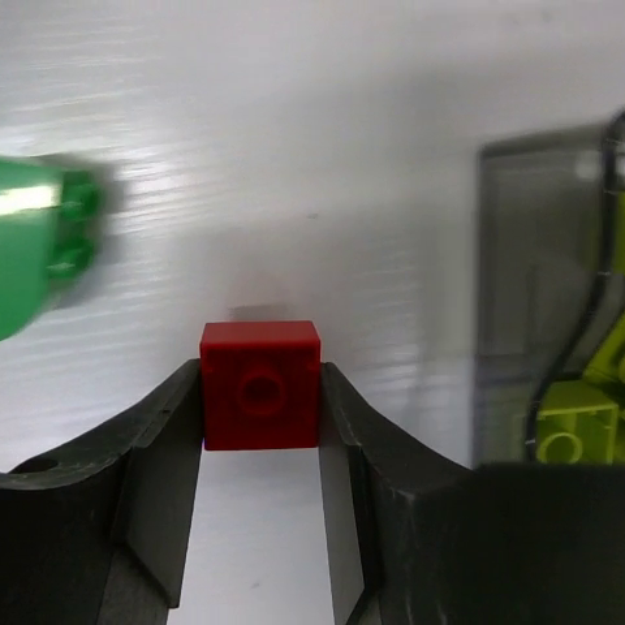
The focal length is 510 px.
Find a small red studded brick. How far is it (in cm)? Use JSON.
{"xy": [259, 395], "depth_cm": 13.7}
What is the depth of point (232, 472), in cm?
17.8
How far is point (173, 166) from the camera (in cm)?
15.1
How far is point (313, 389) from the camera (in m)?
0.137
